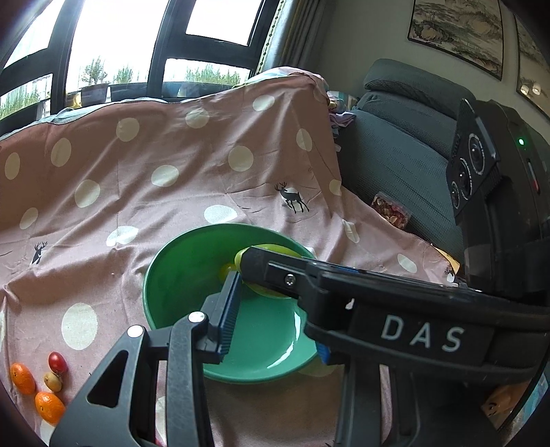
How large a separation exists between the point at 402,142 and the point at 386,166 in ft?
0.474

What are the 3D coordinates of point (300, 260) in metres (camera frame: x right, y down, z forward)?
(0.011, 0.016, 0.094)

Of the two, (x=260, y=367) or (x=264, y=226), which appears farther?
(x=264, y=226)

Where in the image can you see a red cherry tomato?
(57, 363)

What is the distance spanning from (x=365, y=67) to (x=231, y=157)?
1.025 metres

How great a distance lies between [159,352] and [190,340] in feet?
0.061

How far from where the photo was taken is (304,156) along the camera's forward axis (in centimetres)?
56.5

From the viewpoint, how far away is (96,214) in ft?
0.980

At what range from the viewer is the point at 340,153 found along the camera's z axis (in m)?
0.706

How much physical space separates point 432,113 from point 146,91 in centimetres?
140.7

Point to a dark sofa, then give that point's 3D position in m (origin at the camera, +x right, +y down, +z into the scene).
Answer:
(406, 155), at (0.455, -0.244, 0.607)

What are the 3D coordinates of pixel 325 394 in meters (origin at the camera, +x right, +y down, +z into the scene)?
(0.058, 0.197, 0.182)

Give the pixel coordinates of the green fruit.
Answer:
(272, 292)

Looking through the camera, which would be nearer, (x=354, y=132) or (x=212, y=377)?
(x=212, y=377)

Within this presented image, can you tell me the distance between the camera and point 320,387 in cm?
18.8

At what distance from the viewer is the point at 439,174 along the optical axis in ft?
1.759

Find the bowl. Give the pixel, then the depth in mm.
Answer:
(172, 275), 239 mm

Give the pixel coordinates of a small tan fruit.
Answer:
(52, 382)

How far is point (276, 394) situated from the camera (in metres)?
0.176

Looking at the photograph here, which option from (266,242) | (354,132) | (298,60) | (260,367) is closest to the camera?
(260,367)

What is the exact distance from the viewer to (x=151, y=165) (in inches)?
17.02

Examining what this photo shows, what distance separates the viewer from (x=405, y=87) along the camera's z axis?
652 mm

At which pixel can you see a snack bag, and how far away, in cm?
(392, 213), 54.0 cm
